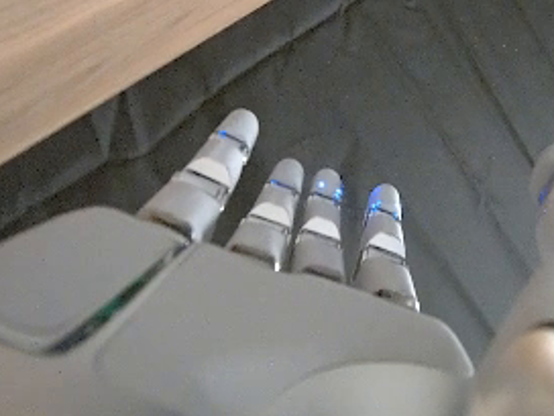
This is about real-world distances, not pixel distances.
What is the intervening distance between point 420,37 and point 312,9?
13.7 cm

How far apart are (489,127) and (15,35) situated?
1.581 ft

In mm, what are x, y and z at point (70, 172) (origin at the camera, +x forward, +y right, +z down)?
(507, -202, -36)

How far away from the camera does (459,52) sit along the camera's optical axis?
52.6cm

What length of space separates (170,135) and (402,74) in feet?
0.899

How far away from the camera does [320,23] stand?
0.515 m

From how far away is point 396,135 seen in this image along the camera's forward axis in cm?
52.2

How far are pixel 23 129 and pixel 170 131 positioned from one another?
0.411 ft

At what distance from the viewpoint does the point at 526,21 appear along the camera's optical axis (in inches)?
21.00

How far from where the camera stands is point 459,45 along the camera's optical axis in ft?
1.726

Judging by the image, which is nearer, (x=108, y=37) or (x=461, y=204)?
(x=108, y=37)

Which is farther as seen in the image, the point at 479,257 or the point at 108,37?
the point at 479,257

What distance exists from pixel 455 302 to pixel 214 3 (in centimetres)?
40.7

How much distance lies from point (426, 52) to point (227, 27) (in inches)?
9.43

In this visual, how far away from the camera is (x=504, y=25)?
1.741 feet

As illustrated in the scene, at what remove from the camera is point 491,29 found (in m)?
0.530

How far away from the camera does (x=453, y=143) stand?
0.526m

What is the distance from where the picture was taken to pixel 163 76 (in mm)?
506

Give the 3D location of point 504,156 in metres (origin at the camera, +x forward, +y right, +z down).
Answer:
(0.529, 0.290, -0.060)

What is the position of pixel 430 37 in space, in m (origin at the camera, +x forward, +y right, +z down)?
(0.524, 0.192, -0.196)
